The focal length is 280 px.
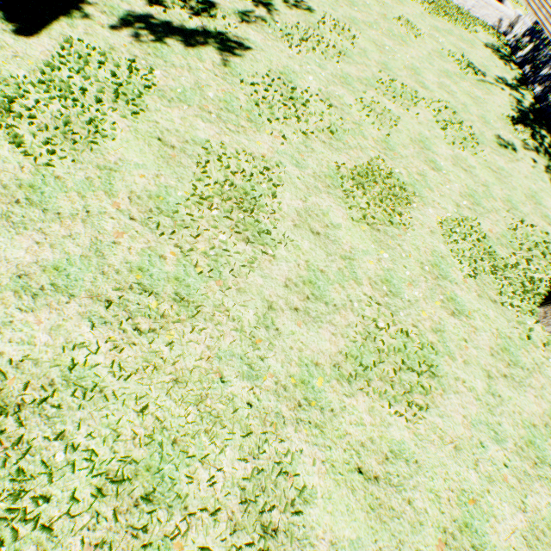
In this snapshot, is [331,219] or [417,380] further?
[331,219]

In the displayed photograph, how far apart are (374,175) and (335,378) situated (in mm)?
4465

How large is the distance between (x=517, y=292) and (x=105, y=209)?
8014 mm

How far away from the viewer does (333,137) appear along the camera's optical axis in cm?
623

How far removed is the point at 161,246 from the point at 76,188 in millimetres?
1400

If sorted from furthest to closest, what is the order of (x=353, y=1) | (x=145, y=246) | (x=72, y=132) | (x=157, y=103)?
1. (x=353, y=1)
2. (x=157, y=103)
3. (x=72, y=132)
4. (x=145, y=246)

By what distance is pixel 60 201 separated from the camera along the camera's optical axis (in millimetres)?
3623

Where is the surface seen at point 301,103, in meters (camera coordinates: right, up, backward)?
(0.61, 3.96, -6.36)

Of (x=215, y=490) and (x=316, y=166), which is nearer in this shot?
(x=215, y=490)

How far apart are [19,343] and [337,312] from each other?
3.88 metres

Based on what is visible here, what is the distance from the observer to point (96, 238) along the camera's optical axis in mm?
3576

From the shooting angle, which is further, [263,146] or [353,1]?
[353,1]

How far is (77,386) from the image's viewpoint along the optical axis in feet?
9.41

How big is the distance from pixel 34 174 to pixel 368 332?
17.1 ft

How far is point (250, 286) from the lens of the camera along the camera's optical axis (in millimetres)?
3994

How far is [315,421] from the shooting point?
137 inches

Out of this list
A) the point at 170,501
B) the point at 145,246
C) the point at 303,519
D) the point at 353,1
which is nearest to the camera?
the point at 170,501

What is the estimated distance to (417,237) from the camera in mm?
5680

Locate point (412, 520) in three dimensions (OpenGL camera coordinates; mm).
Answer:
(1675, -2988, -3361)

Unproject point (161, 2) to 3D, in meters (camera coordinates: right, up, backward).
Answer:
(-2.61, 6.25, -6.30)

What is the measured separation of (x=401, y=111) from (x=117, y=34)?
710cm

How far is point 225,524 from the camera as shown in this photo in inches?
109

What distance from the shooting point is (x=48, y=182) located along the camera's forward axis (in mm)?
3680
